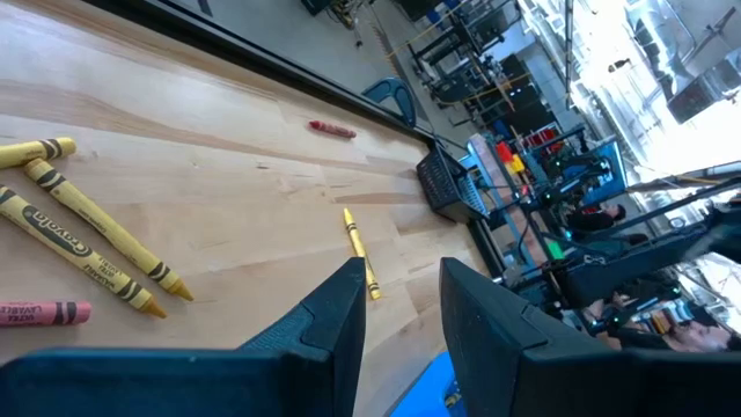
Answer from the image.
Aiming the tool tip at the red crayon @ <317, 125> without moving forward requires 7.2 centimeters left and 0.4 centimeters up.
Along the tool axis, the red crayon @ <317, 125> sits beyond the tool tip by 32.1 centimeters.
Pointing the fingers straight at the pink crayon @ <21, 313> calls for a shift of 14.0 centimeters left and 2.6 centimeters down.
In this image, the yellow crayon @ <42, 173> sits on the gripper's left.
The forward offset of the pink crayon @ <21, 313> from the gripper's fingertips along the gripper's axis is 1.9 centimeters.
The range from the camera to the yellow crayon @ <42, 173> is 16.4 centimeters.
